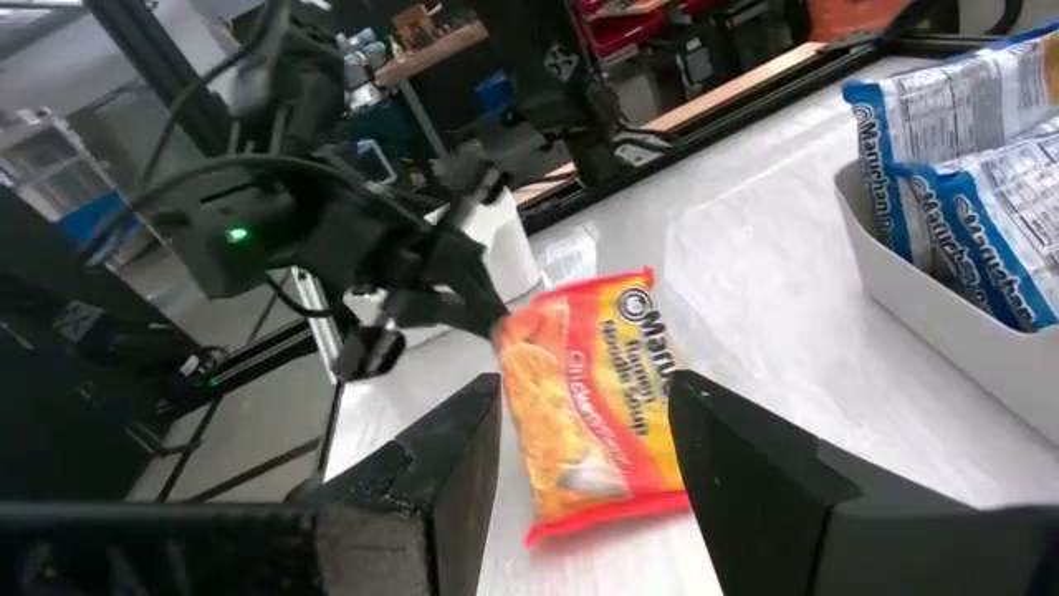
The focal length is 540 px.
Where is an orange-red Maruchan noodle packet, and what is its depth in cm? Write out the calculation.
Pixel: (583, 341)
Opposite edges: (575, 283), (612, 519)
Apparent size = √((612 - 575)² + (519 - 283)²) = 239 px
Physical size ≈ 13.7 cm
Depth = focal length · physical size / apparent size = 540 · 13.7 / 239 = 31.0 cm
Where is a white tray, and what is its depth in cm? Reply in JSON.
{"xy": [1010, 358], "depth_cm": 23.2}
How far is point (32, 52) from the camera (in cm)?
379.8
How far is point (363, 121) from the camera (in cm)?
252.7
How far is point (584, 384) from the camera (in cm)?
31.4
